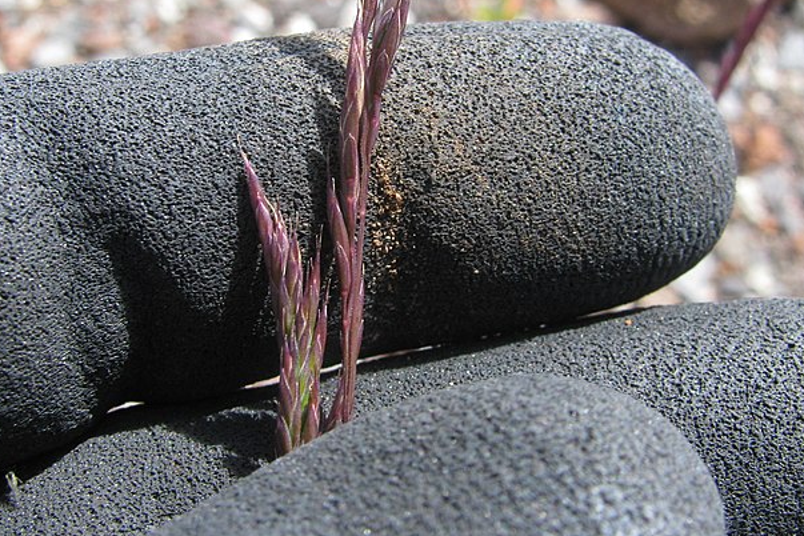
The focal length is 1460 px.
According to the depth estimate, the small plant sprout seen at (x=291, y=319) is 11.8 cm from the camera.
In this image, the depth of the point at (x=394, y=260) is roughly 12.5 cm.
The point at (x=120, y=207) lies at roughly 12.1 cm from the camera.
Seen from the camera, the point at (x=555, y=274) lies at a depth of 12.6 cm.
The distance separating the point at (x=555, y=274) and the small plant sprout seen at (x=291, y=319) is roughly 2.4 cm.
